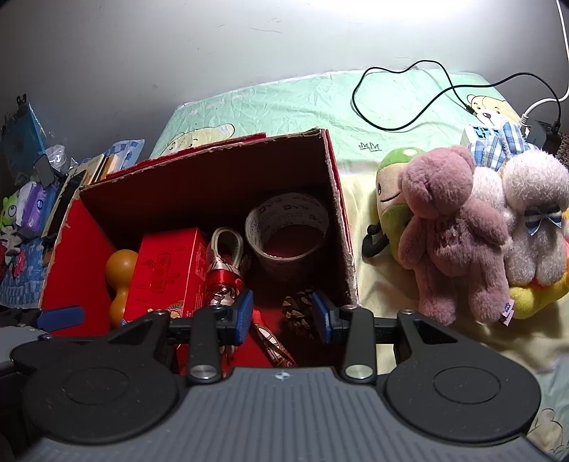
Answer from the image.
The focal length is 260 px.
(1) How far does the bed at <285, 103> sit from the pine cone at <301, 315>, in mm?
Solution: 399 millimetres
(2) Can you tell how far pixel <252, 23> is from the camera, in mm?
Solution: 402 millimetres
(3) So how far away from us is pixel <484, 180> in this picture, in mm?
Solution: 184 millimetres
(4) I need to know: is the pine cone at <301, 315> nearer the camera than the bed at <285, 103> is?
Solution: Yes
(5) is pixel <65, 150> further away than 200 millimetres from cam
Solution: Yes
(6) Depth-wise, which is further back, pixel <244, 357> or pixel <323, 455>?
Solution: Pixel <244, 357>
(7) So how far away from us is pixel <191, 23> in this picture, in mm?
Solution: 387 millimetres
